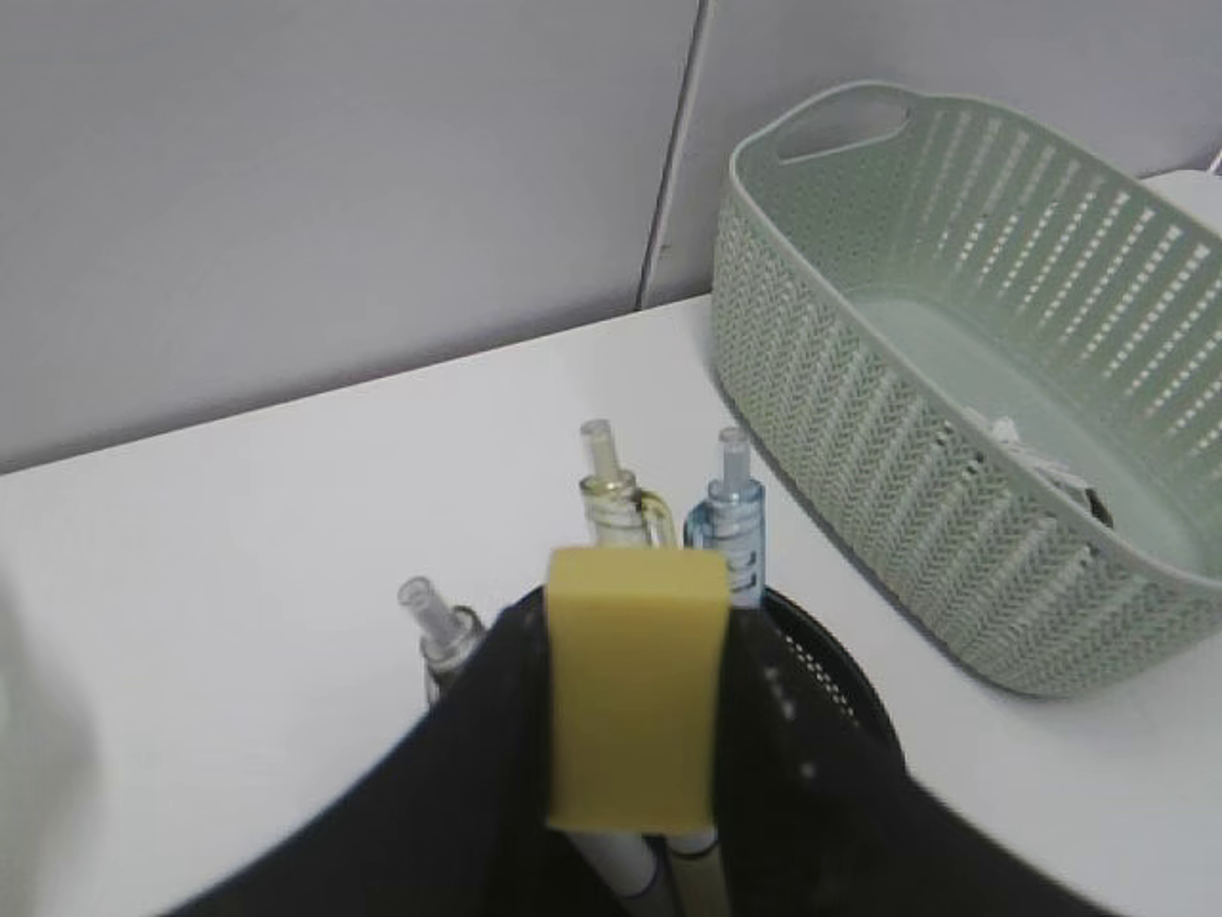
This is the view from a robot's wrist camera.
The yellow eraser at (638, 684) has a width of 0.018 meters.
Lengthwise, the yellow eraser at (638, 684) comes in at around 0.033 meters.
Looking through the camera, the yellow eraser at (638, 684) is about 0.102 meters away.
